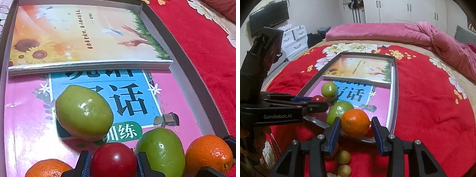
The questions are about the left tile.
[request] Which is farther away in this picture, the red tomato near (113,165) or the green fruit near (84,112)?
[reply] the green fruit
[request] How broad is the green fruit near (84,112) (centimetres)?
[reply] 4.8 centimetres
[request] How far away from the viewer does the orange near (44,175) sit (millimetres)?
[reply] 103 millimetres
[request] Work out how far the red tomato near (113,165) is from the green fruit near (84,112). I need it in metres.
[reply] 0.048 metres
